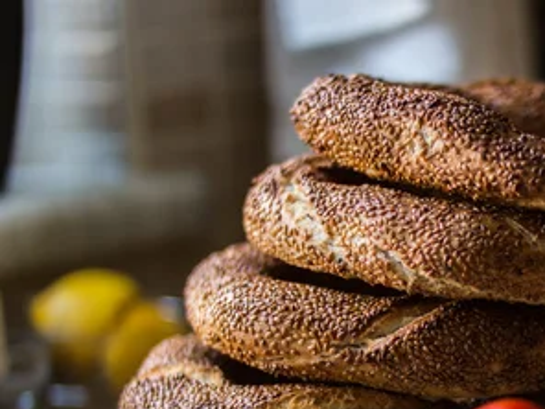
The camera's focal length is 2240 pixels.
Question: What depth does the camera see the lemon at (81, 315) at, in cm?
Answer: approximately 102.4cm

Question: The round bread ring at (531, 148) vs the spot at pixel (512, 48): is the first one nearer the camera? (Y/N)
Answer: Y

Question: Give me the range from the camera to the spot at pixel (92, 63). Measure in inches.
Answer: approximately 50.1in

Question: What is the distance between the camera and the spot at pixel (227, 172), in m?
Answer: approximately 1.379m

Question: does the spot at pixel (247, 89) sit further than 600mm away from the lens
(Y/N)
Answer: Y

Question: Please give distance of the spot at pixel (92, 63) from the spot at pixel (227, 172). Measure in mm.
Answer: approximately 132mm

